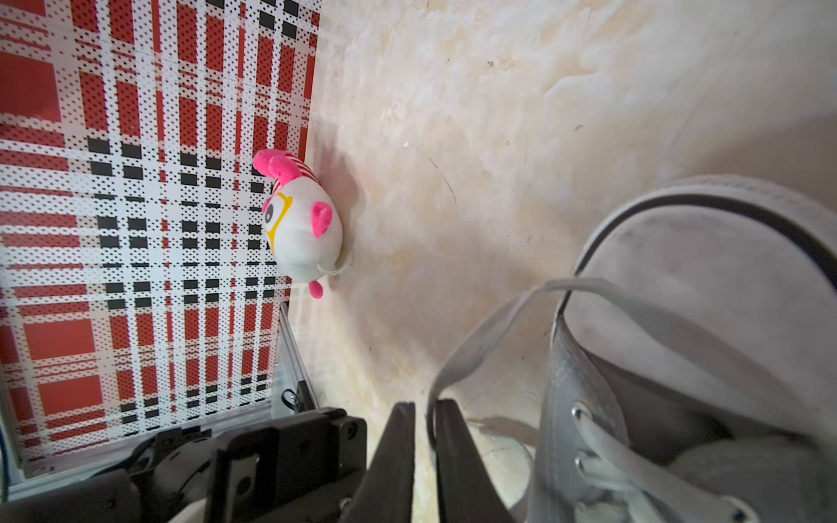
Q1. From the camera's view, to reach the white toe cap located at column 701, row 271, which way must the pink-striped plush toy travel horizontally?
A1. right

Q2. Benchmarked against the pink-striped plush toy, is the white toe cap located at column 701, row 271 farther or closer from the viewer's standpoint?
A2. closer

